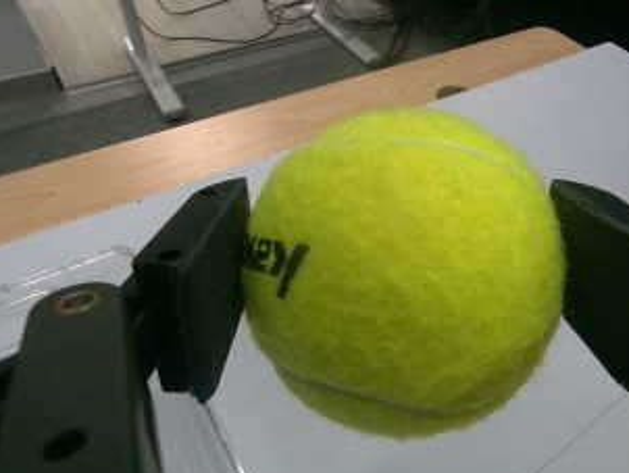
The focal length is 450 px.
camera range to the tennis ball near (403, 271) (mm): 79
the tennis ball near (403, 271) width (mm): 66
